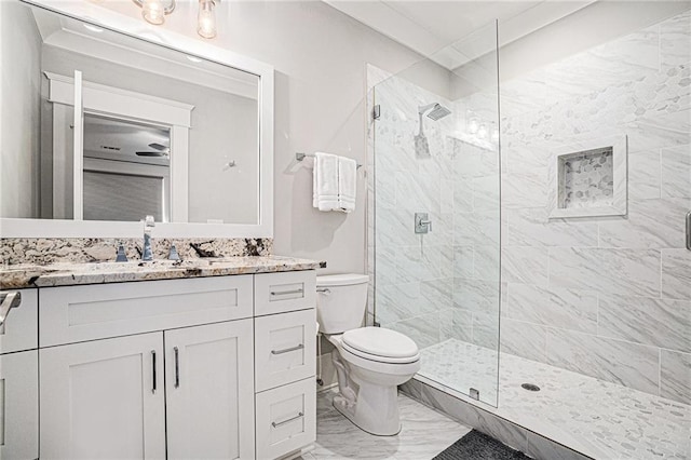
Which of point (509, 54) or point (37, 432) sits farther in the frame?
point (509, 54)

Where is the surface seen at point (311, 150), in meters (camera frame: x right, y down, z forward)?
(-0.21, -0.50, 2.18)

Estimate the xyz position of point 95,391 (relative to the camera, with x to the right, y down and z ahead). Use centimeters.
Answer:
(-75, 48, 104)

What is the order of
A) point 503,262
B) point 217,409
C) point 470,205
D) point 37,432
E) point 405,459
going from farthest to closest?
point 503,262
point 470,205
point 405,459
point 217,409
point 37,432

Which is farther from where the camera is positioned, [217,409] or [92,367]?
[217,409]

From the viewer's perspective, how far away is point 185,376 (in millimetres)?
1202

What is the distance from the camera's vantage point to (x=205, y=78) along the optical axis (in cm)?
180

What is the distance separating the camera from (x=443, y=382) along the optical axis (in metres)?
2.05

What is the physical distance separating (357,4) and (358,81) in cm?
46

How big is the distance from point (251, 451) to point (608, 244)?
235 centimetres

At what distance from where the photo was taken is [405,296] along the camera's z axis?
2480 millimetres

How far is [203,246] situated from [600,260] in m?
2.42

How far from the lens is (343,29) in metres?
2.35

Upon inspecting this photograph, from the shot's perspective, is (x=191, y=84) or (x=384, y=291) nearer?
(x=191, y=84)

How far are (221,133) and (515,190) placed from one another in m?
2.16

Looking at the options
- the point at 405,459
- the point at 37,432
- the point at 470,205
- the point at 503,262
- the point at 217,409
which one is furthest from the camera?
the point at 503,262

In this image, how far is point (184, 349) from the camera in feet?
3.93

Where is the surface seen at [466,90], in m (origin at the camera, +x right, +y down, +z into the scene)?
(0.78, -0.90, 2.24)

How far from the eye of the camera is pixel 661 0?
2.04m

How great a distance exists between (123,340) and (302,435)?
0.86 metres

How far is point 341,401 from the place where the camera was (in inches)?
78.4

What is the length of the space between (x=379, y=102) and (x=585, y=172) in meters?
1.51

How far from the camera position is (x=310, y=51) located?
7.17 feet
